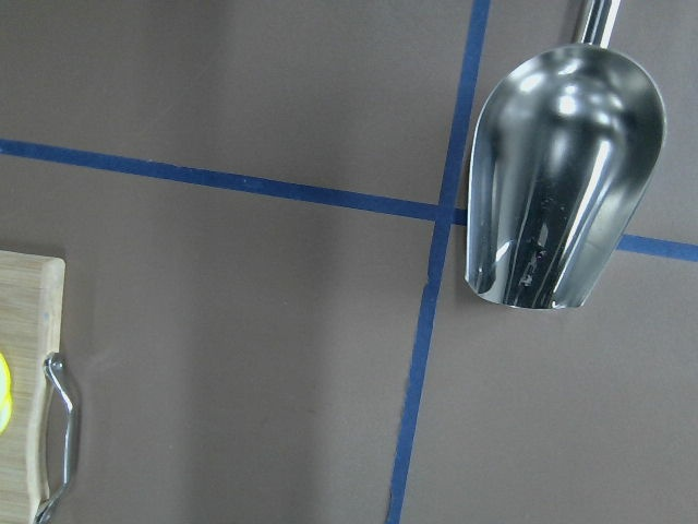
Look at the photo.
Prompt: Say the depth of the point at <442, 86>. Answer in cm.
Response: 30.4

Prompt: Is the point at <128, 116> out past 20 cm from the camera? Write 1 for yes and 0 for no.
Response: 1

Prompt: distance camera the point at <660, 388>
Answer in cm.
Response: 31.1

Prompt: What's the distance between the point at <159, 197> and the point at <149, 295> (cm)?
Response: 6.4

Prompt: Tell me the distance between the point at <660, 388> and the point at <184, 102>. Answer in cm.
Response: 34.4

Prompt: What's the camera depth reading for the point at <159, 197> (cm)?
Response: 32.1

